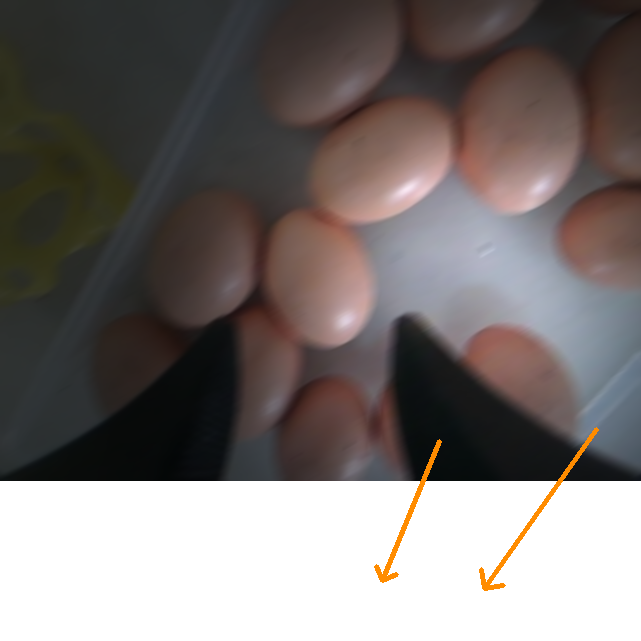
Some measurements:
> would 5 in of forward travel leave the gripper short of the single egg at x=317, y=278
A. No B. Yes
A.
